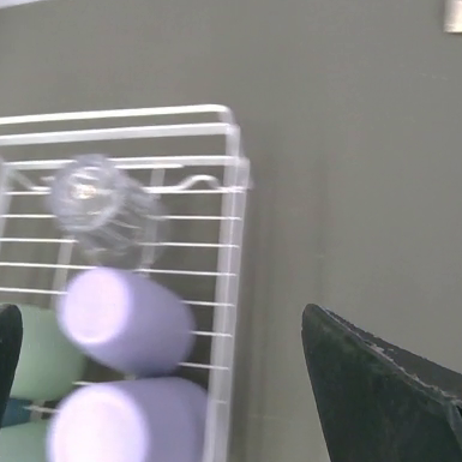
> The green cup near 51,363 vs. the lilac cup near 126,321: which is farther from the gripper fingertips?
the green cup
> If the goal is clearance from the dish rack near 24,263, is the correct sideways move for the gripper right or left?
right
> Which way in the image, up or down, should the robot move the green cup near 51,363 to put it at the dish rack near 24,263?
up
